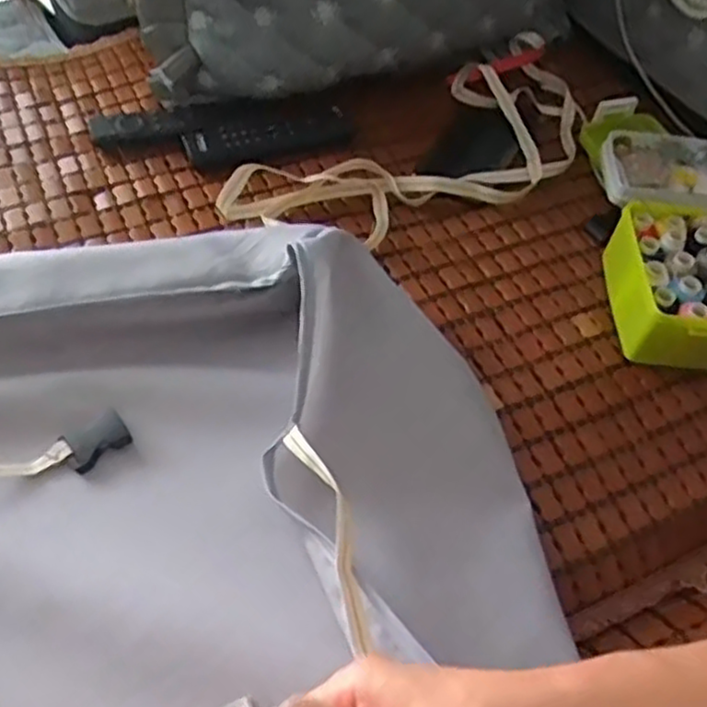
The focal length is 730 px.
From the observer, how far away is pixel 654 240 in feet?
1.92

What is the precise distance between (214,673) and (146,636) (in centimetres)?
4.5

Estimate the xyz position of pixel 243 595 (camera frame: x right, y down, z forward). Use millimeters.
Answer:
(-63, 139, 423)

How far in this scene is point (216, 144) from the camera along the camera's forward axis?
677 mm

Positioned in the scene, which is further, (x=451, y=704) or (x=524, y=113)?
(x=524, y=113)

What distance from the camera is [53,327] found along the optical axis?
1.693ft

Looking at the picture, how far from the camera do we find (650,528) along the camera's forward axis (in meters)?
0.52

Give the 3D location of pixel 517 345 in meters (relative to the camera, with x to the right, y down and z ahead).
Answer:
(0.131, -0.006, 0.586)

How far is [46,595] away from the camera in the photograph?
41.9cm

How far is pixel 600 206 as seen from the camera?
27.44 inches

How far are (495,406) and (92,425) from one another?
283 millimetres

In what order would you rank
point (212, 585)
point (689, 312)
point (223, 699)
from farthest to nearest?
point (689, 312) > point (212, 585) > point (223, 699)

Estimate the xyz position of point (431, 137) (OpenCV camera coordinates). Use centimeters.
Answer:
(8.0, -22.2, 75.4)

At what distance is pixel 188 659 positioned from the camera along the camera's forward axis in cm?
39.8

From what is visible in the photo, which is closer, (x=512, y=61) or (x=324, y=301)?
(x=324, y=301)

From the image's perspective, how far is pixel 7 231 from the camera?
623 millimetres

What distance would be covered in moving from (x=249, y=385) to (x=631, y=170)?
428 millimetres

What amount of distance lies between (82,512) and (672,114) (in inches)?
27.65

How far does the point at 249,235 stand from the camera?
0.55 m

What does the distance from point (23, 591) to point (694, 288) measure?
19.88 inches

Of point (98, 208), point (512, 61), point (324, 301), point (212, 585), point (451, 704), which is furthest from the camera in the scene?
point (512, 61)

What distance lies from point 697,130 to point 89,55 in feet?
2.13
